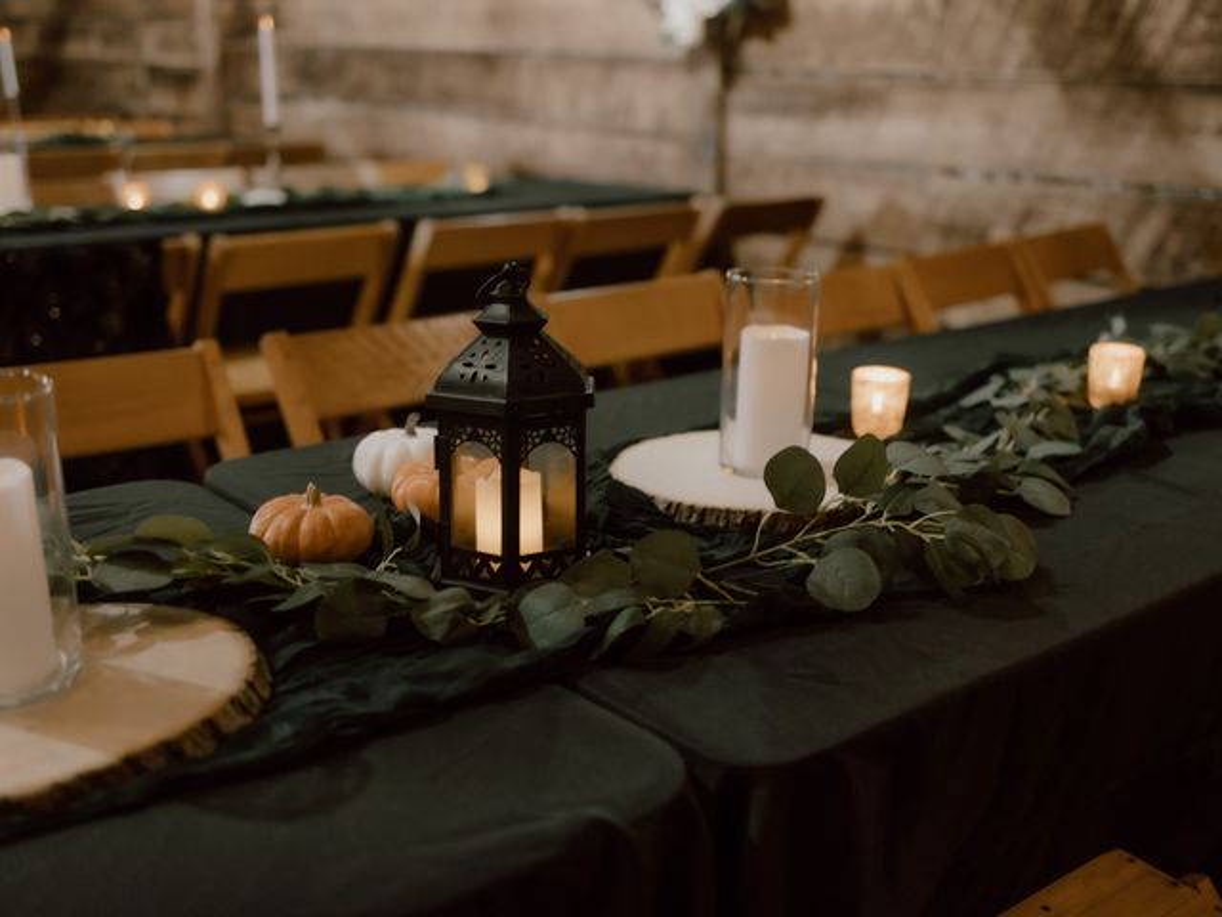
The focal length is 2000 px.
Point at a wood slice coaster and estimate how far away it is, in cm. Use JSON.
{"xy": [707, 480], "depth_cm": 186.1}
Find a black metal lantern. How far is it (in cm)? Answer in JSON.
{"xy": [512, 444], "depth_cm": 156.2}
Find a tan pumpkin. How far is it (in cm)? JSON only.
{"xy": [314, 528], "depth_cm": 166.0}
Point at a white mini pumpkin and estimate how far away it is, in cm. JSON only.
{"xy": [392, 453], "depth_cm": 183.8}
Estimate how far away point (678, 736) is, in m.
1.439
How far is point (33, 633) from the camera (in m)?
1.421
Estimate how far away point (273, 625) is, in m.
1.576
